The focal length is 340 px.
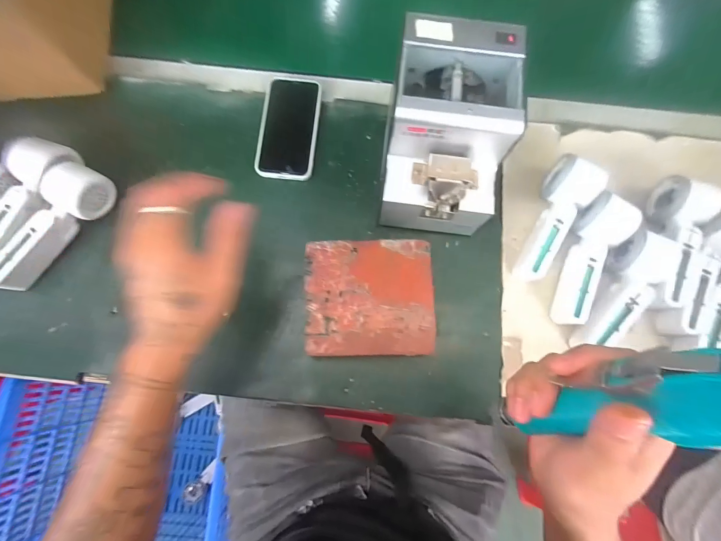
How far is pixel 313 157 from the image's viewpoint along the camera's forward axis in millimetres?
465

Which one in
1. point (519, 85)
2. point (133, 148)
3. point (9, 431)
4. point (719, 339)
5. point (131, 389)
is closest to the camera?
point (131, 389)

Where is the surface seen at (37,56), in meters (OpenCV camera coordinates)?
(-0.400, -0.264, 0.426)

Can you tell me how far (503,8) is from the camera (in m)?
0.644

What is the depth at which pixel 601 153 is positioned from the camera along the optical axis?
463 mm

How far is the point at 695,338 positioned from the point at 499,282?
214mm

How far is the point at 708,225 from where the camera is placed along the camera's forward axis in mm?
408

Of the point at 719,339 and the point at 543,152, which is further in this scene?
the point at 543,152

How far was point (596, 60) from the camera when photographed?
65.6cm

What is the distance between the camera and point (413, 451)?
1.829 ft

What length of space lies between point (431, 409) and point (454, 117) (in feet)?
1.041

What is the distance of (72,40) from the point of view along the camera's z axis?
0.446m

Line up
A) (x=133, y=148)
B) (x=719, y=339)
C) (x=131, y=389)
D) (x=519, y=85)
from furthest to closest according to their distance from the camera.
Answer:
(x=133, y=148)
(x=719, y=339)
(x=519, y=85)
(x=131, y=389)

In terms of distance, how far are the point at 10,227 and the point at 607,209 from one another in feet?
2.311

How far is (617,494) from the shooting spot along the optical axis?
0.689 feet

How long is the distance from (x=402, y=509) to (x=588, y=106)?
619 mm

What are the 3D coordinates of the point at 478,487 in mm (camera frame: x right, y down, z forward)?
(180, 331, 525)

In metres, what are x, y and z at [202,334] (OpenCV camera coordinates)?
(-0.139, 0.056, 0.302)

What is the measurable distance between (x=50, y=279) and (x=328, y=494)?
571mm

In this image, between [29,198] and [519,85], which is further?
[29,198]

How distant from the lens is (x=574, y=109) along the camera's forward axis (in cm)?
50.1

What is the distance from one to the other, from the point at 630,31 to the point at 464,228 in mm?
536

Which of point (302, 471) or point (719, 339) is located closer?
point (719, 339)
